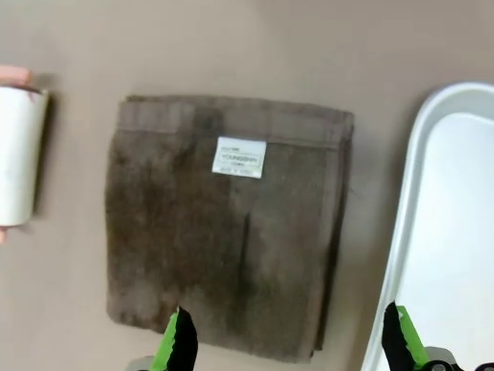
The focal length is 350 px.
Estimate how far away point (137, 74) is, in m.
0.234
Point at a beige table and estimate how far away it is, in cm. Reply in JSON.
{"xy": [257, 41], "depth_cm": 22.2}
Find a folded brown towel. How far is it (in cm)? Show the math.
Pixel: (228, 234)
Edge pixels: (204, 342), (238, 98)
Apparent size = sqrt((238 - 204)^2 + (342 - 98)^2) = 246 px
Actual size: about 16.8 cm
Depth = focal length * actual size / apparent size = 350 * 16.8 / 246 = 23.9 cm
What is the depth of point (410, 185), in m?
0.191
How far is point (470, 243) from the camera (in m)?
0.213
